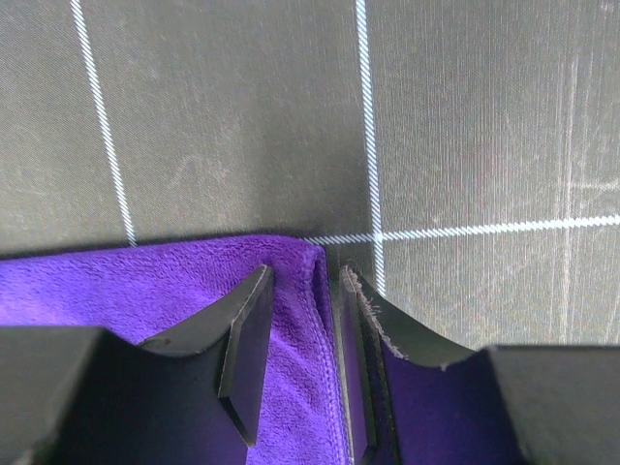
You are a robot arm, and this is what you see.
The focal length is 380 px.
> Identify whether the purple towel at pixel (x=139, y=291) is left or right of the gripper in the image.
left
